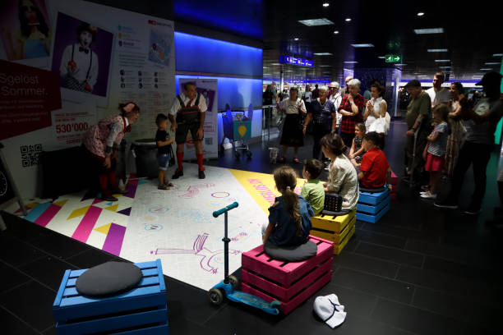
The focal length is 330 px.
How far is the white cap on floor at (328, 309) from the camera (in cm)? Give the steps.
Endpoints: (318, 296), (339, 326)
Physical size ≈ 26.8 cm
Size in the image = √((339 - 318)² + (326 - 296)²) = 37 px
Depth = focal length × physical size / size in the image = 330 × 26.8 / 37 = 239.0 cm
